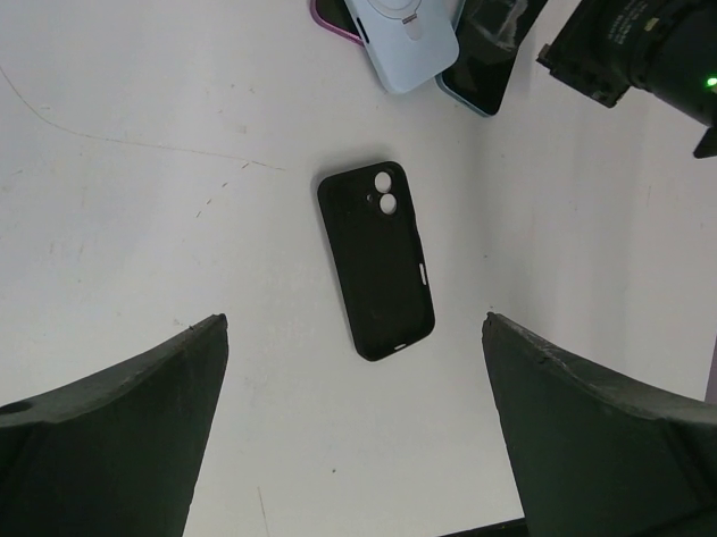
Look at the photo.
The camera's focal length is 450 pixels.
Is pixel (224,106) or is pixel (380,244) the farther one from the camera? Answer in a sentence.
The more distant is pixel (380,244).
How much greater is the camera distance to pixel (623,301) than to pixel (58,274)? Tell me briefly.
Something like 275 mm.
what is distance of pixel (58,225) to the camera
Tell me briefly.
Maybe 252 mm.
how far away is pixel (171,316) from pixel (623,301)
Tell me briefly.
Just about 505 mm.
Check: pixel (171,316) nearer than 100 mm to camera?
no
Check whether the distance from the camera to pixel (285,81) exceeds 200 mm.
yes
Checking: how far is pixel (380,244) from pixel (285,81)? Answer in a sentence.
That's roughly 138 mm.
